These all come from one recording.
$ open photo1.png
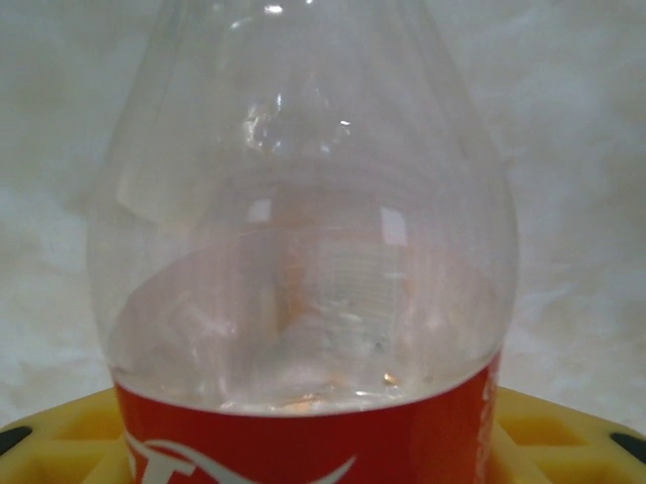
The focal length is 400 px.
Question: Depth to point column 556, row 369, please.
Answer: 189 millimetres.

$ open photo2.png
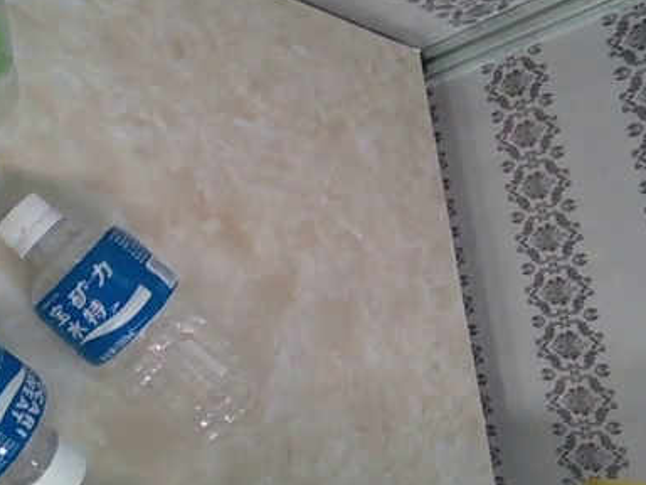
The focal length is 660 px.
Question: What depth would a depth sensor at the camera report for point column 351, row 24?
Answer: 673 millimetres.

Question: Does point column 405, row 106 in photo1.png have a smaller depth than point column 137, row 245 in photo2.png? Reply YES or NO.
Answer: YES.

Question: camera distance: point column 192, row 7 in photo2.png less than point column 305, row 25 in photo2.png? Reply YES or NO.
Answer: YES.

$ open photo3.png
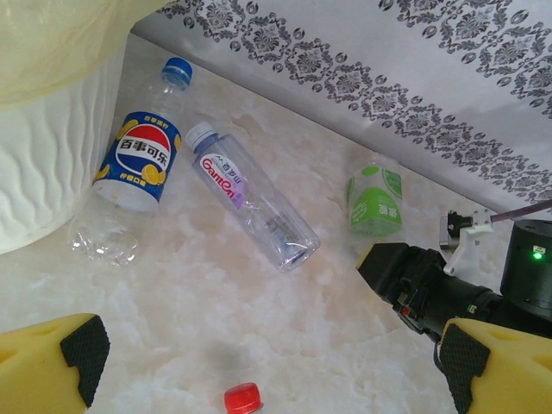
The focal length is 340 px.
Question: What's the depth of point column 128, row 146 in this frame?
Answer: 299 millimetres.

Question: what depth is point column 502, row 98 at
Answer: 422 millimetres.

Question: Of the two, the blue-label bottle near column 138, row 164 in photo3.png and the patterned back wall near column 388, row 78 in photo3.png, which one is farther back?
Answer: The patterned back wall.

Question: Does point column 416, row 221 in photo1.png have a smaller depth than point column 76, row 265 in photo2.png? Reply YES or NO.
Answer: YES.

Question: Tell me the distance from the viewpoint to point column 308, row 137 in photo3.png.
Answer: 474 millimetres.

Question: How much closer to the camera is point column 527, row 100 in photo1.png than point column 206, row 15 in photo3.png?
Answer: 213 millimetres.

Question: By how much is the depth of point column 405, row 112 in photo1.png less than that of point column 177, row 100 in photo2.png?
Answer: 293 millimetres.

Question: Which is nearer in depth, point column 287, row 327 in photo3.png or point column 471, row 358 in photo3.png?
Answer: Point column 471, row 358 in photo3.png.

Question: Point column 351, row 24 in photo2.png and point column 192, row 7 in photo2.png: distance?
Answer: 222 millimetres.

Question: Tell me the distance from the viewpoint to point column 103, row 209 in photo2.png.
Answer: 393 millimetres.

